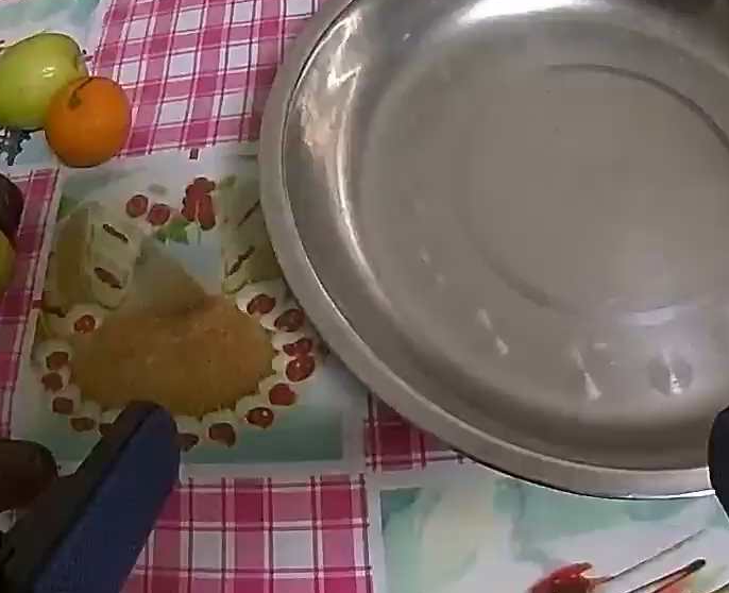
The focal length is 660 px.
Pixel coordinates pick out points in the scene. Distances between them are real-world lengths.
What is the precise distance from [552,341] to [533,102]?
3.86 inches

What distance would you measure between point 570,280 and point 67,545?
0.17 metres

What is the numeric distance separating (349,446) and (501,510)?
0.158ft

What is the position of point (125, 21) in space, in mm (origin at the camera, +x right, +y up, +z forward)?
(-118, 128, 280)

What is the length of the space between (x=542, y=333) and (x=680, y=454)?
0.06 meters

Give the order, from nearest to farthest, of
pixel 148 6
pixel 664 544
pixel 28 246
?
1. pixel 664 544
2. pixel 28 246
3. pixel 148 6

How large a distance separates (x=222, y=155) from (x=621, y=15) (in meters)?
0.18

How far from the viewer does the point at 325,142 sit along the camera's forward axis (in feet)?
0.73

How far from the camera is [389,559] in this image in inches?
6.83

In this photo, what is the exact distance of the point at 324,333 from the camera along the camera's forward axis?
0.568 ft

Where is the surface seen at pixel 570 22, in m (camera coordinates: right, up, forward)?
(0.087, 0.117, 0.252)

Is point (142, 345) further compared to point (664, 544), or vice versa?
point (142, 345)

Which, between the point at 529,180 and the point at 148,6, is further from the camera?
the point at 148,6

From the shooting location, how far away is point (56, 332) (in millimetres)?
217

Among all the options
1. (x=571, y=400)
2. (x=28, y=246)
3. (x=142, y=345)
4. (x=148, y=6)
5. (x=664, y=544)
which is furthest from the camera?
(x=148, y=6)

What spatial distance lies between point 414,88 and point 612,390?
13.4 cm

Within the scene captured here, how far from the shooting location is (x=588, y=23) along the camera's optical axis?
0.25 m

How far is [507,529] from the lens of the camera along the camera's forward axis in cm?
17.3

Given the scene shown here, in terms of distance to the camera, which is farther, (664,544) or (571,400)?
(571,400)

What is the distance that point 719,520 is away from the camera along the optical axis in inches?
6.45

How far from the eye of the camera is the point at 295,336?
0.684 feet

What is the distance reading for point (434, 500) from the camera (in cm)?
18.1

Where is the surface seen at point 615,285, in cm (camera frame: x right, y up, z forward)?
(8.3, 0.3, 20.5)
